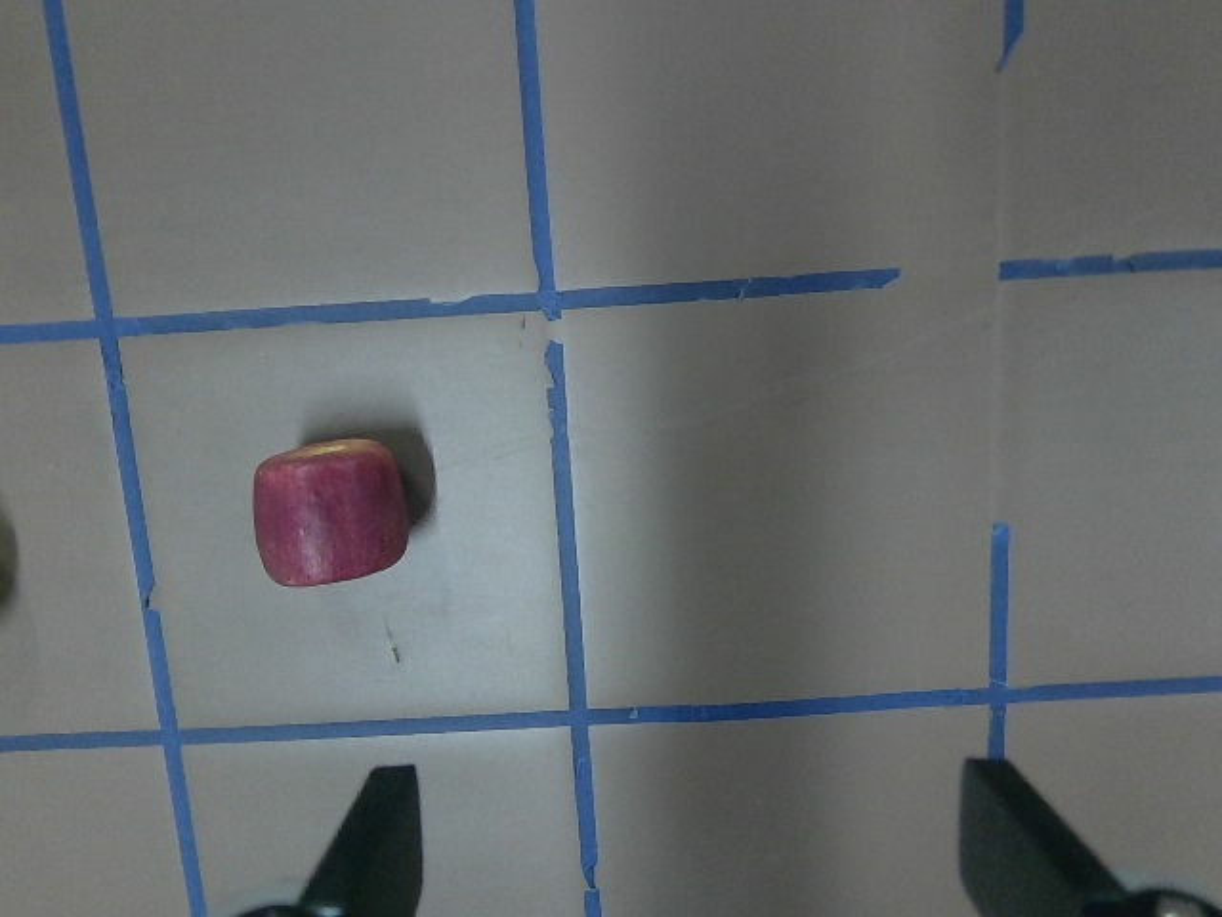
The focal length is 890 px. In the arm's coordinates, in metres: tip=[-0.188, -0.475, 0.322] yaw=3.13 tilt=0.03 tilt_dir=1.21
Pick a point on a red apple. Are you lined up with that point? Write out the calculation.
Red apple: pixel (333, 524)
Where the gripper would land: (649, 482)
Offset right in the image ≈ -0.153 m
Offset up in the image ≈ -0.006 m
Image right, in the arm's axes = (cos(yaw), sin(yaw)) = (cos(3.13), sin(3.13)) = (-1.000, 0.012)
Image up, in the arm's axes = (-sin(yaw), cos(yaw)) = (-0.012, -1.000)
Move = offset right × image right + offset up × image up = -0.153 × (-1.000, 0.012) + (-0.006) × (-0.012, -1.000) = (0.153, 0.004) m
New position = tip + move = (-0.188, -0.475) + (0.153, 0.004) = (-0.035, -0.471) m
Length of the move = √(0.153² + 0.004²) = 0.153 m
Lined up (within 0.02 m)? 0.153 ≥ 0.02, so no
